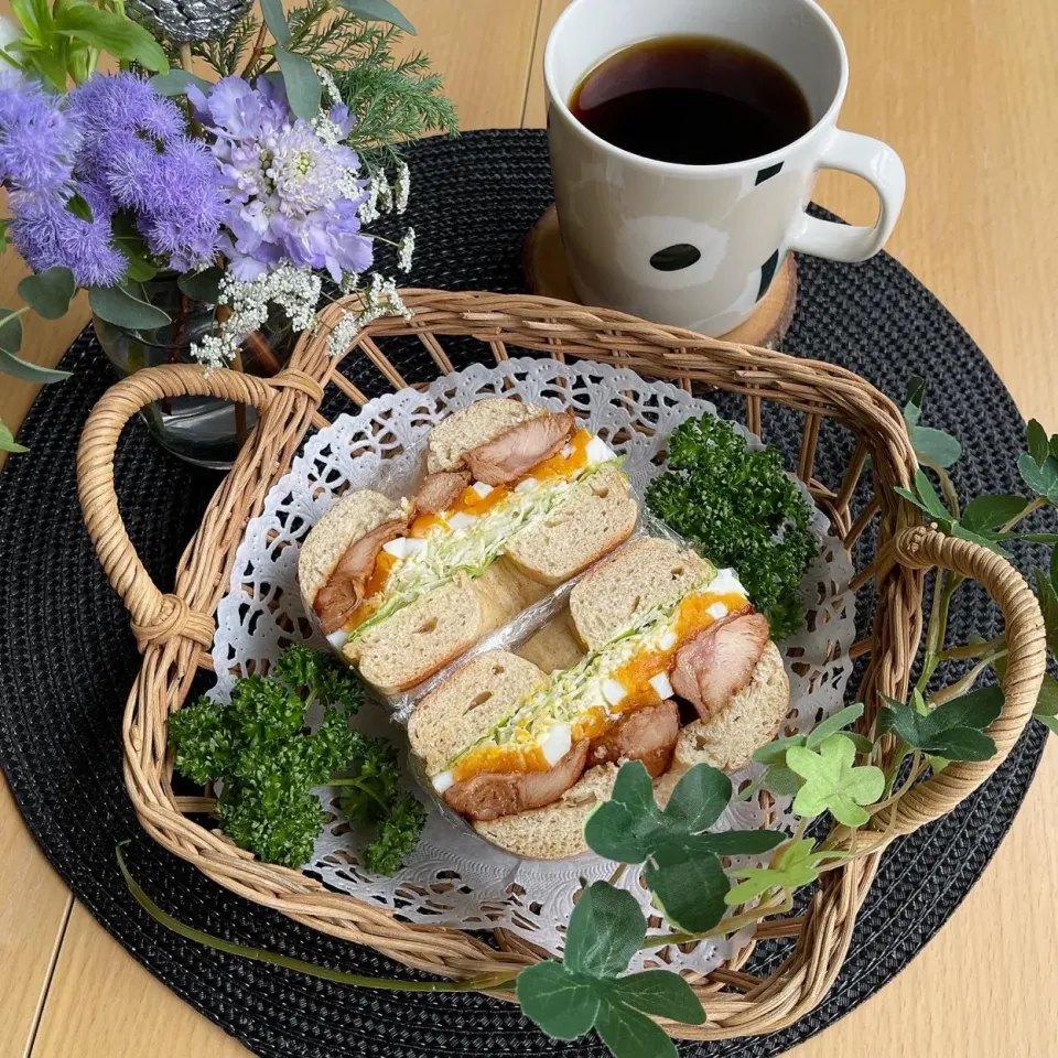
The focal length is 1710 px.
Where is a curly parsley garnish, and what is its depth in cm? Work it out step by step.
Position in the image: (297, 763)
Edges: (197, 703), (418, 838)
Size in the image = √((418 - 197)² + (838 - 703)²) = 259 px
Actual size ≈ 7.6 cm
Distance = focal length × actual size / size in the image = 1710 × 7.6 / 259 = 50.2 cm
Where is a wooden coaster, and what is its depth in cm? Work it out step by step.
Position in the image: (560, 284)
Edges: (522, 254), (791, 317)
Size in the image = √((791 - 522)² + (317 - 254)²) = 276 px
Actual size ≈ 9.8 cm
Distance = focal length × actual size / size in the image = 1710 × 9.8 / 276 = 60.7 cm
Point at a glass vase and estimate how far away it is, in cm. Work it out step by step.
Position in the image: (174, 345)
Edges: (143, 283), (240, 446)
Size in the image = √((240 - 143)² + (446 - 283)²) = 190 px
Actual size ≈ 6.2 cm
Distance = focal length × actual size / size in the image = 1710 × 6.2 / 190 = 55.8 cm
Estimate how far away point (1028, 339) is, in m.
0.616
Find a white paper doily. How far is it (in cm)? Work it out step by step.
Position in the image: (444, 844)
Edges: (405, 390), (638, 963)
Size in the image = √((638 - 405)² + (963 - 390)²) = 619 px
Actual size ≈ 19.8 cm
Distance = focal length × actual size / size in the image = 1710 × 19.8 / 619 = 54.7 cm
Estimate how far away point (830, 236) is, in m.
0.555
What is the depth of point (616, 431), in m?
0.577
